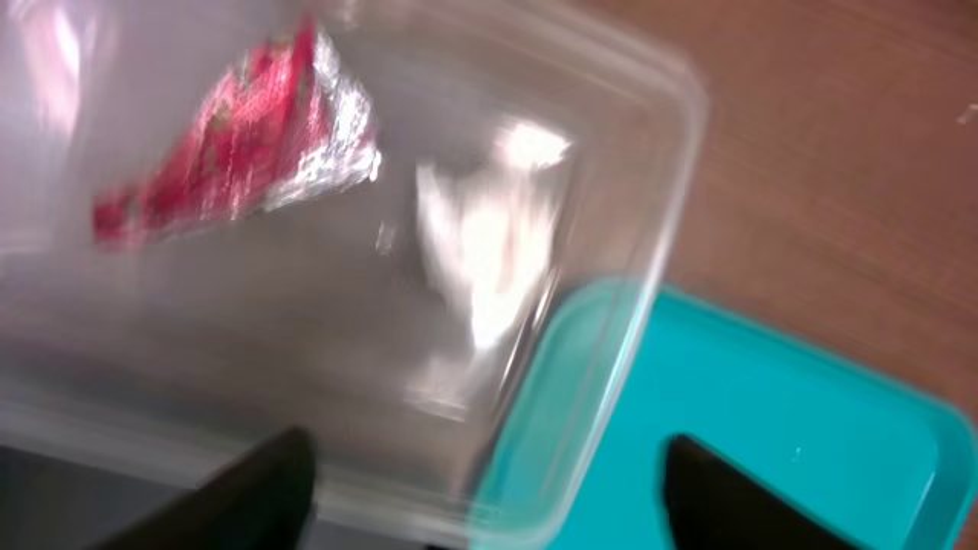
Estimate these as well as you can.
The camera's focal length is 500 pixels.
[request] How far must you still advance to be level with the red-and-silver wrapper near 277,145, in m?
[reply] Looks like 0.17 m.
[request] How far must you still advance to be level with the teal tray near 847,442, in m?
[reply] Looks like 0.17 m.
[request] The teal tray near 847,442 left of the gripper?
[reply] no
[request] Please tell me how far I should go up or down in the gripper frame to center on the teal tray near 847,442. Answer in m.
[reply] You'd move 0.16 m down.
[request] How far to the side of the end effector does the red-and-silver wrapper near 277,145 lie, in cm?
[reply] About 10 cm to the left.
